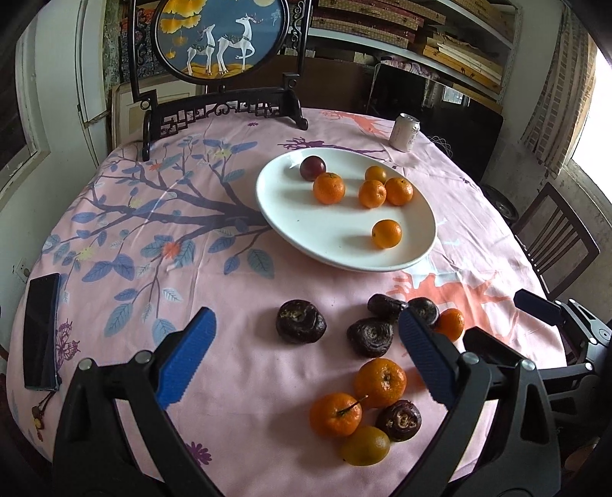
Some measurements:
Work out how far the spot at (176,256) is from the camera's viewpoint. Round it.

0.24 metres

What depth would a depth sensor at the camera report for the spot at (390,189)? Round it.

0.33 metres

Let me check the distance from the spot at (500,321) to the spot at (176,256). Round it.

0.43 metres

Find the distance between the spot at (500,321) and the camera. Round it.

0.23 metres

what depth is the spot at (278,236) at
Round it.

0.28 metres

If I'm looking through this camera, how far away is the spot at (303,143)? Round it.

0.46 metres

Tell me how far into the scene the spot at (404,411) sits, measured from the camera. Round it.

0.15 metres

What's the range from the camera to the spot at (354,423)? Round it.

0.13 metres

